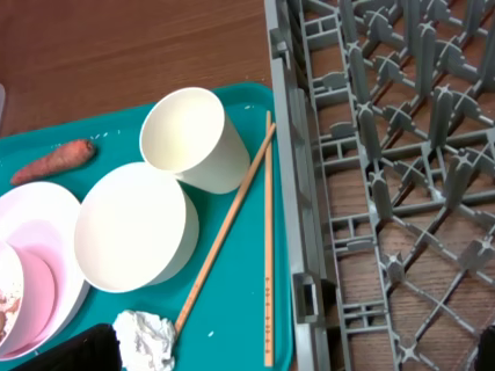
Q: From the gripper's fingertips, is the white cup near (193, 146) at most 12 centimeters away in a straight line? Yes or no?
A: no
Q: Which is it in the photo: is the carrot to the left or to the right of the white cup?
A: left
